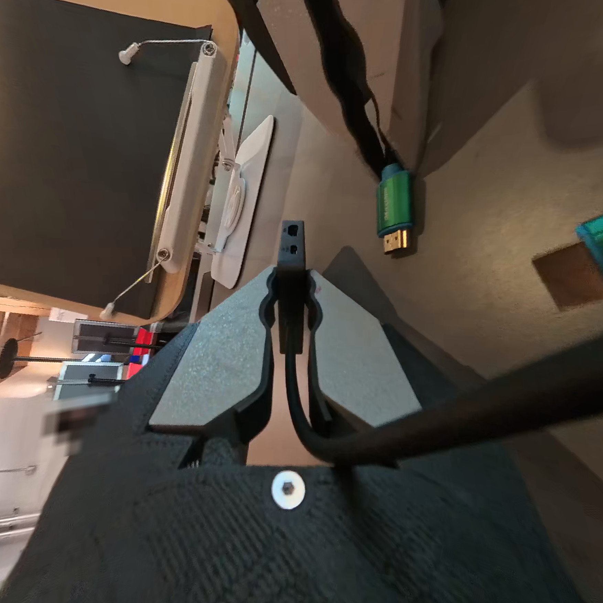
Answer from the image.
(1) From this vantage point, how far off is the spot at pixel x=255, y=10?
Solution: 12.7 cm
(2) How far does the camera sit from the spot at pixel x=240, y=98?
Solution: 53.7 cm
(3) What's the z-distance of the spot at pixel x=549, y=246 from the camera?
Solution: 8.8 cm
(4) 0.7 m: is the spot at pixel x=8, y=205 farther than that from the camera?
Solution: Nope
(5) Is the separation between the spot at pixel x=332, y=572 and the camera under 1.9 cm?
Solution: Nope
